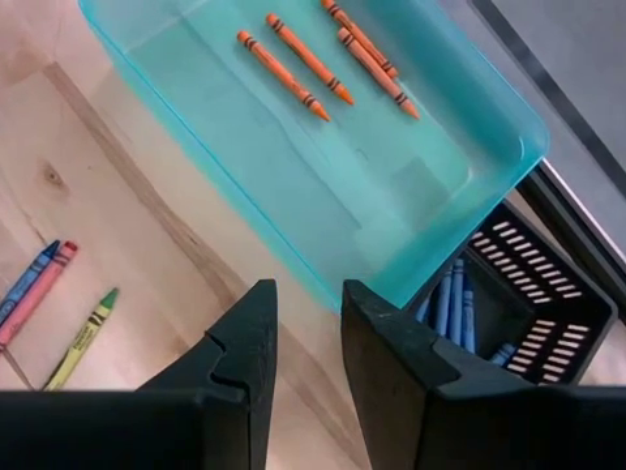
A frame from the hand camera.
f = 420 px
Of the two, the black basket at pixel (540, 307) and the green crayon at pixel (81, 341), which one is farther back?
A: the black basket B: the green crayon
A: the black basket
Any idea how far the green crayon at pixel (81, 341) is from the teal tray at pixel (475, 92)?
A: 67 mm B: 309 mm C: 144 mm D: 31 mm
B: 309 mm
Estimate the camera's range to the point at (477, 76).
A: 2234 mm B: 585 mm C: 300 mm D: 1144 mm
C: 300 mm
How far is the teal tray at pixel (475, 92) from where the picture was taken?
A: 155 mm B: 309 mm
B: 309 mm
